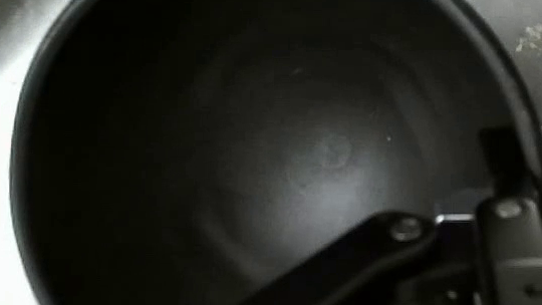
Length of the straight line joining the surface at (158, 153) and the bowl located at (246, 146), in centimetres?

Around 2.4 centimetres.

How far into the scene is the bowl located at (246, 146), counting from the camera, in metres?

The camera is 0.210 metres from the bowl located at (246, 146).

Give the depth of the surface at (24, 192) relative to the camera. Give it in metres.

Depth: 0.185 metres.

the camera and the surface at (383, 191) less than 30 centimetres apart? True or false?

True

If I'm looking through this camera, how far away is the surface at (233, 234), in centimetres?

Approximately 21.1 centimetres.

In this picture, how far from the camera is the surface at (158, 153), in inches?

The camera is 8.1 inches from the surface at (158, 153).

